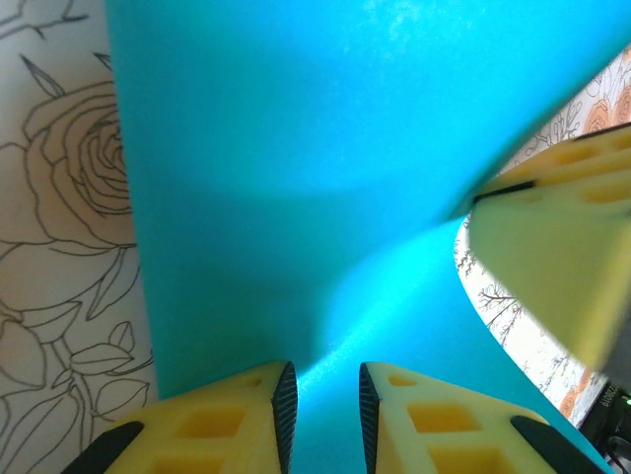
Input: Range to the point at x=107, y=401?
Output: 6.8cm
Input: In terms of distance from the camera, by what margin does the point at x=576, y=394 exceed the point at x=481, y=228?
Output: 19.6cm
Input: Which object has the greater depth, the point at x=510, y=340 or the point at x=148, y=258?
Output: the point at x=510, y=340
